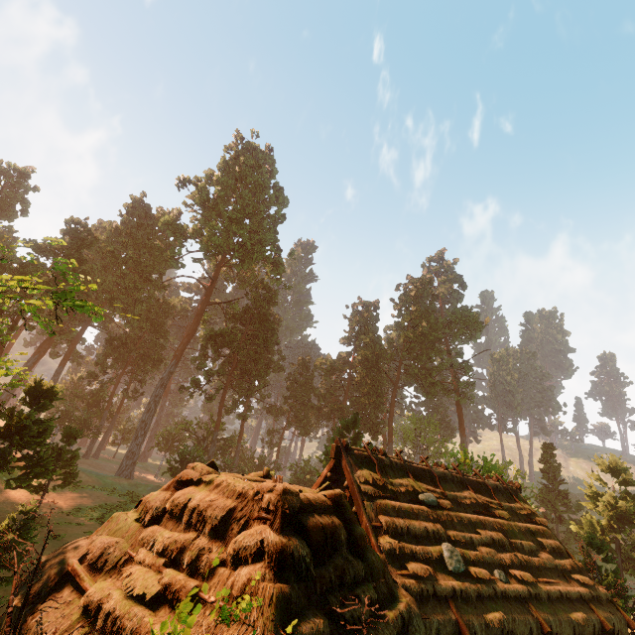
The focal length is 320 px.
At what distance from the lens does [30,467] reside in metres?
18.4

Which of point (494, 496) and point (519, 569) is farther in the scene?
point (494, 496)

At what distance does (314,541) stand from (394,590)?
336 cm

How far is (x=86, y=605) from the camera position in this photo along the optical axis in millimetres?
5688

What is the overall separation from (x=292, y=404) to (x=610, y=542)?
39.9 metres

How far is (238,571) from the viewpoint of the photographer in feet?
17.7

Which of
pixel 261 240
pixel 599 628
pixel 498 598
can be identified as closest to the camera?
pixel 498 598

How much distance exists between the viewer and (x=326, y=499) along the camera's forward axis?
313 inches

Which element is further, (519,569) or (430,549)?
(519,569)

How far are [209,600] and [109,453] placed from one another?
62.4 metres

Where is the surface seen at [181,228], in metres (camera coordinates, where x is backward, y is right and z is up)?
(-42.88, -18.42, 11.99)

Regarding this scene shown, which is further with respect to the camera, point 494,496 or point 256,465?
point 256,465

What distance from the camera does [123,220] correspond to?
48.6 meters

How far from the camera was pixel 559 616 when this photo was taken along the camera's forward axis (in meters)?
11.5

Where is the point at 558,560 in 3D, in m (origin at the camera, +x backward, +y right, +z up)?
(-14.41, 10.92, -11.01)

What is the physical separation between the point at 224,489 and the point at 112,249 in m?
44.7

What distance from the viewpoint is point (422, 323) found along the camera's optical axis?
5500 centimetres

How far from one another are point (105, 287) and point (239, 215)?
21.3 meters

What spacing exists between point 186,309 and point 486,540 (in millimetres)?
55272

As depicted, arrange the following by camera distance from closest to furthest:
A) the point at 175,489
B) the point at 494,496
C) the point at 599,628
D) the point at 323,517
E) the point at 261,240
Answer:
1. the point at 323,517
2. the point at 175,489
3. the point at 599,628
4. the point at 494,496
5. the point at 261,240

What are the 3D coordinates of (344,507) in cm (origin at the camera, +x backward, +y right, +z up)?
(-856, 74, -512)

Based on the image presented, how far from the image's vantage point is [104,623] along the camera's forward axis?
5.33 m

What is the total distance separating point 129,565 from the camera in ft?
20.5
